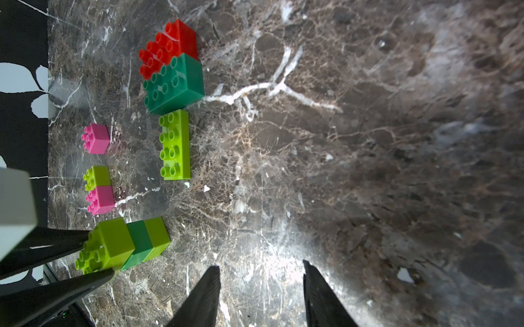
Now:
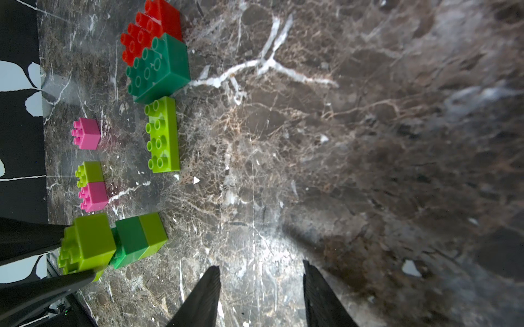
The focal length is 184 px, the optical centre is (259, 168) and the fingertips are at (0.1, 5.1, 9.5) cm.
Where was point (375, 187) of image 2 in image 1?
[374, 202]
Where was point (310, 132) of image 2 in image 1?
[317, 150]
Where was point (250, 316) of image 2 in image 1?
[256, 318]
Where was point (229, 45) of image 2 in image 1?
[243, 67]
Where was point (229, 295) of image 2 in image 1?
[236, 299]
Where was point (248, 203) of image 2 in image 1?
[257, 212]
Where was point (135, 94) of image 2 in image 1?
[151, 106]
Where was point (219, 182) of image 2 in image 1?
[229, 191]
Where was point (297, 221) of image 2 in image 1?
[303, 231]
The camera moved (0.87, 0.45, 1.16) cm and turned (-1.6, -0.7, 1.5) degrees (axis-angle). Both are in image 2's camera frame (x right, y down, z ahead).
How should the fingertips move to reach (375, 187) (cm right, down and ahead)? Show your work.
Match in image 1: (374, 202)
Lens distortion: small
Corrected for the turn = (374, 202) rotated by (1.6, 0.7, -1.5) degrees = (377, 194)
Parallax in y = 194 - 187 = 7 px, too small to triangulate
Estimated depth ~ 8.9 cm
Right of the camera = (x - centre x) * depth / focal length = (375 - 259) * 8.9 / 184 = 5.6 cm
Down from the camera = (y - centre y) * depth / focal length = (187 - 168) * 8.9 / 184 = 0.9 cm
Offset = (right, down, depth) - fingertips = (5.6, 0.9, 8.9) - (0.1, 5.1, 9.5) = (5.5, -4.2, -0.6) cm
Between the fingers? no
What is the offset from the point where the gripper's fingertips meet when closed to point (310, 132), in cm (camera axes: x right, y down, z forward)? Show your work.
Match in image 1: (317, 150)
Lens distortion: small
Corrected for the turn = (317, 150) rotated by (1.6, 0.7, -1.5) degrees = (319, 143)
Parallax in y = 143 - 132 = 11 px
Pixels from centre = 143 - 168 = -25 px
Depth = (focal length * move down - pixels from centre * move ahead) / parallax = (184 * 0.45 - (-25) * 1.16) / 11 = (82.8 - (-29)) / 11 = 111.8 / 11 = 10.2 cm
Right of the camera = (x - centre x) * depth / focal length = (310 - 259) * 10.2 / 184 = 2.8 cm
Down from the camera = (y - centre y) * depth / focal length = (132 - 168) * 10.2 / 184 = -2.0 cm
Offset = (right, down, depth) - fingertips = (2.8, -2.0, 10.2) - (0.1, 5.1, 9.5) = (2.7, -7.1, 0.7) cm
Between the fingers? no
